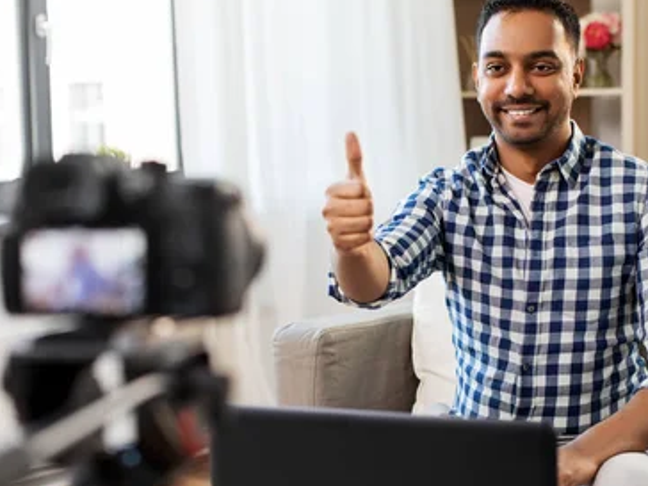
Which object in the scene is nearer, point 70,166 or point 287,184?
point 70,166

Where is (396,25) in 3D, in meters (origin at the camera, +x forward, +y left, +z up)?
(4.26, -0.21, 0.62)

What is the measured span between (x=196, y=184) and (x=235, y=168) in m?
3.37

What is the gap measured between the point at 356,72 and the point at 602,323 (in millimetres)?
2064

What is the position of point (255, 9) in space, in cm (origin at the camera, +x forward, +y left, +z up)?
(398, 18, 62)

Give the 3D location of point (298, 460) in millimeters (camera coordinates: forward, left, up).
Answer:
(1502, 26, -219)

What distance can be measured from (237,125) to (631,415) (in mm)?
2071

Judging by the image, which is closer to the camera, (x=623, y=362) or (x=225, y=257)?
(x=225, y=257)

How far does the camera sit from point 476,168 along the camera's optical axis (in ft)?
7.73

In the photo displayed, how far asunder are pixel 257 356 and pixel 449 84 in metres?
1.00

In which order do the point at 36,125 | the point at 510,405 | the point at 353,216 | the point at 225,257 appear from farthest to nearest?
the point at 36,125 > the point at 510,405 > the point at 353,216 > the point at 225,257

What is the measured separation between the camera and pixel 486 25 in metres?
2.39

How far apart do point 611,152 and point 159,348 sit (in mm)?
1796

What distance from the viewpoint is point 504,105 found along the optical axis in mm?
2322

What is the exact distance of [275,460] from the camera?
152 cm

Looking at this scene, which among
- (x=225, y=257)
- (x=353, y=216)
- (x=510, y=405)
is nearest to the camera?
(x=225, y=257)

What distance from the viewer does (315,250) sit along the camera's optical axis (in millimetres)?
4155

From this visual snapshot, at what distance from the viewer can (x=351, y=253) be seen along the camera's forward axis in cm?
210

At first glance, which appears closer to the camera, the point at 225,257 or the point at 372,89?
the point at 225,257

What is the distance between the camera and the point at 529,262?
2269 mm

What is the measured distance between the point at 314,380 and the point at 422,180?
15.7 inches

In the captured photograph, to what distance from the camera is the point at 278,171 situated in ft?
13.3

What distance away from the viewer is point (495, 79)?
233 centimetres
